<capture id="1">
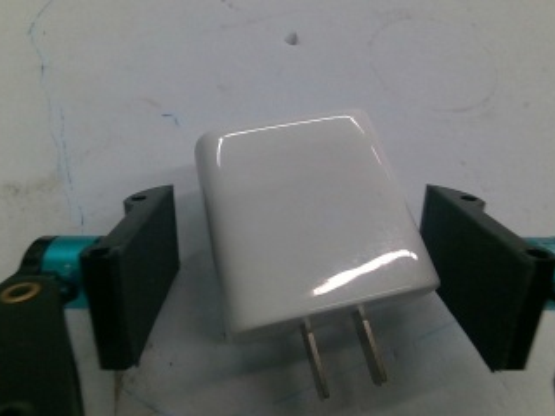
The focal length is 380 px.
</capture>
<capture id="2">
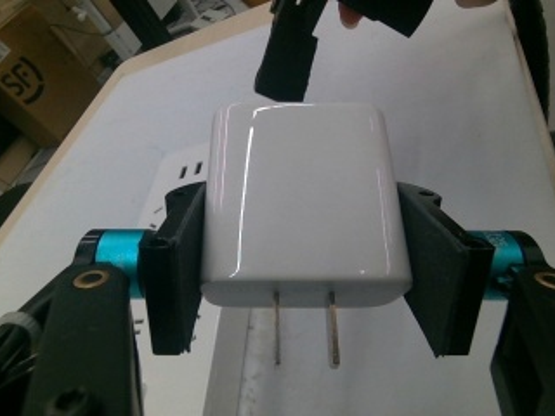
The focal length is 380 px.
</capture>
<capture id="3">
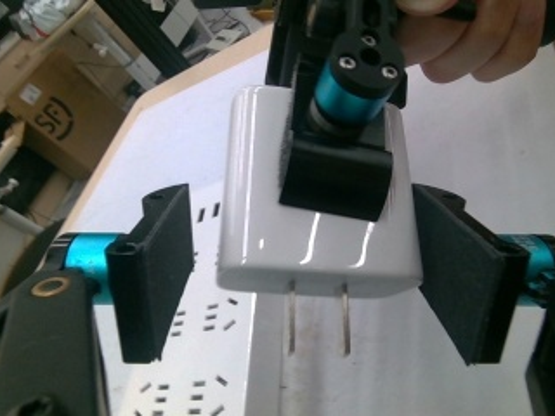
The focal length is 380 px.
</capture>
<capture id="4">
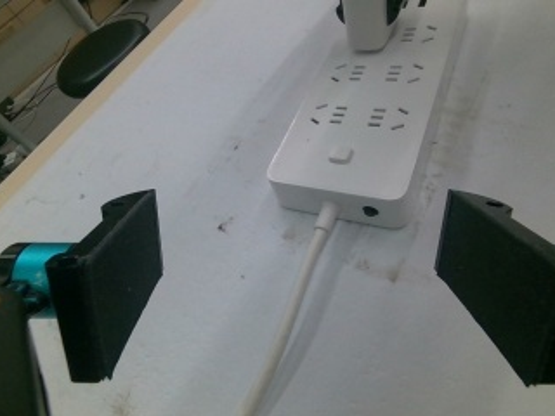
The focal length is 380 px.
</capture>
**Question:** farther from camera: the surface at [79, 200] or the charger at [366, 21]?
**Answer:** the surface at [79, 200]

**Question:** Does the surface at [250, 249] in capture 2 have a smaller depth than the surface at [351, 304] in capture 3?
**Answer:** yep

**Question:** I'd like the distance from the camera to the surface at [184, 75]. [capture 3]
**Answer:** 583 mm

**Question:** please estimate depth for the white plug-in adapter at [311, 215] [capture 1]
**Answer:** 84 mm

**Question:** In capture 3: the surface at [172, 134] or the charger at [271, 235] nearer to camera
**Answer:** the charger at [271, 235]

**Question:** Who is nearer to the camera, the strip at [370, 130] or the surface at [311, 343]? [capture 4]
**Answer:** the surface at [311, 343]

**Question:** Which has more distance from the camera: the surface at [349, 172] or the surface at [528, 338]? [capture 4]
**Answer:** the surface at [349, 172]

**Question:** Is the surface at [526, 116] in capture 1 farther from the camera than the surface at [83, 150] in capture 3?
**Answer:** nope

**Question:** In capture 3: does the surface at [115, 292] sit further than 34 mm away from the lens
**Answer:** yep

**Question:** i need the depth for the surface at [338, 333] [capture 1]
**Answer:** 99 mm

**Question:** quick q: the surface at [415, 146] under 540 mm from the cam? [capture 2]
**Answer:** yep

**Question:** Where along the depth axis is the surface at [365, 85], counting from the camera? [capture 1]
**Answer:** 140 mm

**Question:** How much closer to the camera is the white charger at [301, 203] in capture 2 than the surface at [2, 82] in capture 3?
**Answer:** 2112 mm

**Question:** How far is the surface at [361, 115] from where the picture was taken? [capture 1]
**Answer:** 97 mm

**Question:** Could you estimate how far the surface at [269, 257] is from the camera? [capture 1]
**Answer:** 79 mm

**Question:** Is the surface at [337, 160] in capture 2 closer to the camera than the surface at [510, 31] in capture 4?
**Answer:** yep

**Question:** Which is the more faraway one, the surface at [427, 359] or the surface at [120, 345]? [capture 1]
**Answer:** the surface at [427, 359]

